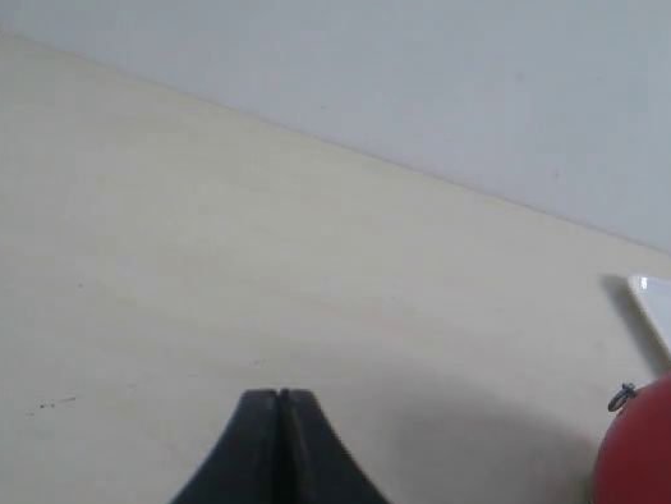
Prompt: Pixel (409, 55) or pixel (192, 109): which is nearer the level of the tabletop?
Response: pixel (192, 109)

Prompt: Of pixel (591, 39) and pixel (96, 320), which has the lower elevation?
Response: pixel (96, 320)

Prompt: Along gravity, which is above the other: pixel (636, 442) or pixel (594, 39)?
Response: pixel (594, 39)

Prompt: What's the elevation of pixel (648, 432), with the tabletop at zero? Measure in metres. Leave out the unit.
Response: 0.065

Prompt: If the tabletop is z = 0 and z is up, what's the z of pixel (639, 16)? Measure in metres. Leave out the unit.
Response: 0.202

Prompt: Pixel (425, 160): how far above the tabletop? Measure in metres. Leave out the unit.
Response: 0.015

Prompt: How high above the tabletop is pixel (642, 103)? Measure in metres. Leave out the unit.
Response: 0.136

